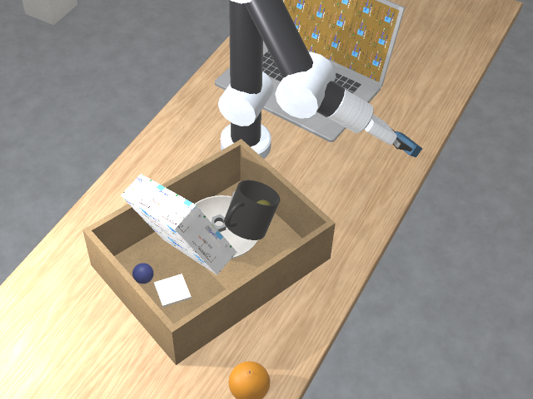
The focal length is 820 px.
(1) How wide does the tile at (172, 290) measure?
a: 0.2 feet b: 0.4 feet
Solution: a
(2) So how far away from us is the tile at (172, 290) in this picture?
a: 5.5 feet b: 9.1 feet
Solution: a
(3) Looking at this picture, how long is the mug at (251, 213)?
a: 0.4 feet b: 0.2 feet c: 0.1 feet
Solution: a
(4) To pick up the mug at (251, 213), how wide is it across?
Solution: 0.3 feet
